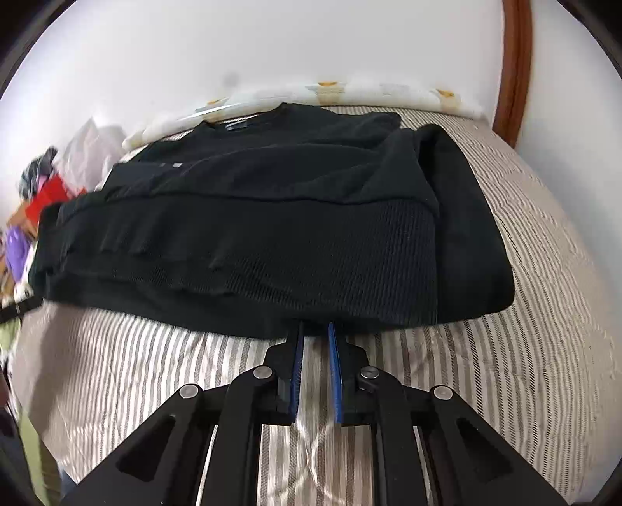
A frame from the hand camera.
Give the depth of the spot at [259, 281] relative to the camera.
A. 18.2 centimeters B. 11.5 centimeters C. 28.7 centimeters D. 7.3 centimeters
B. 11.5 centimeters
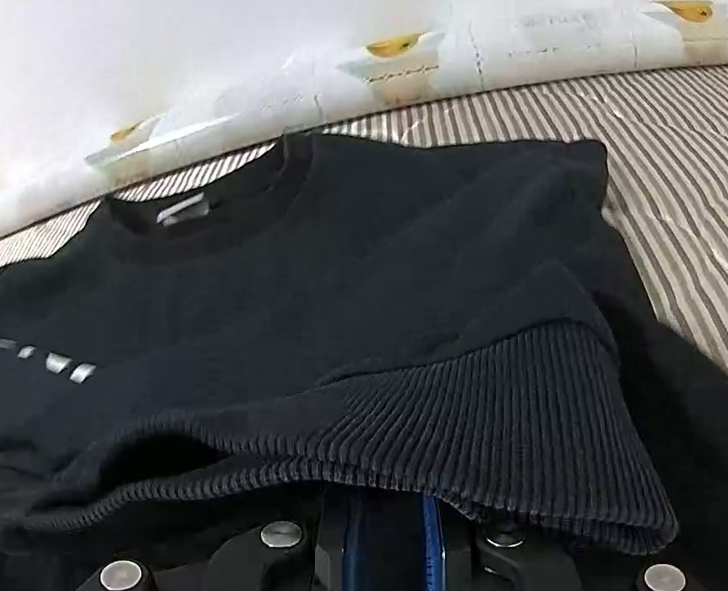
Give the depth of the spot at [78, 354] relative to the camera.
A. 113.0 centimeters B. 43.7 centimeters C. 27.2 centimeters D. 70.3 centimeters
C. 27.2 centimeters
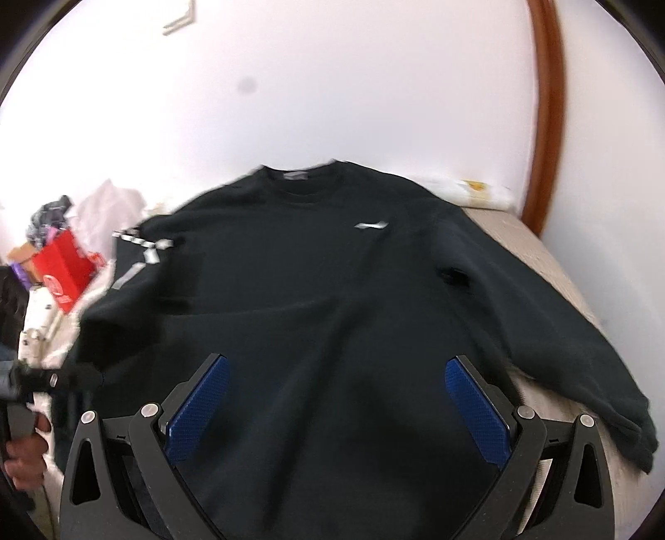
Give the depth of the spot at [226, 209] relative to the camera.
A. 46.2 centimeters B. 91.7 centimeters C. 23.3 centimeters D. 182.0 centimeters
A. 46.2 centimeters
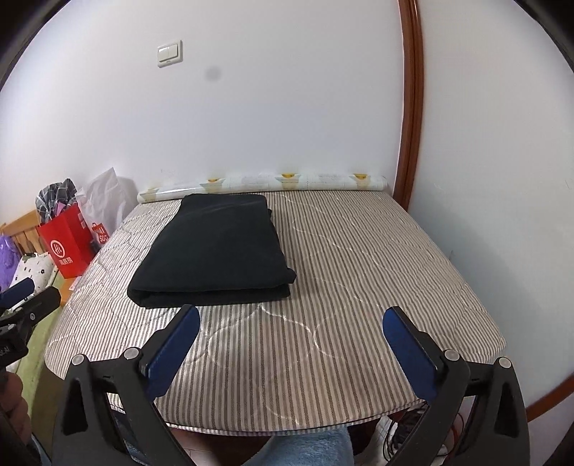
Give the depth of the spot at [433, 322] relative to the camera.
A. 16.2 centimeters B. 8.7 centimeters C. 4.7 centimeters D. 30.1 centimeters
D. 30.1 centimeters
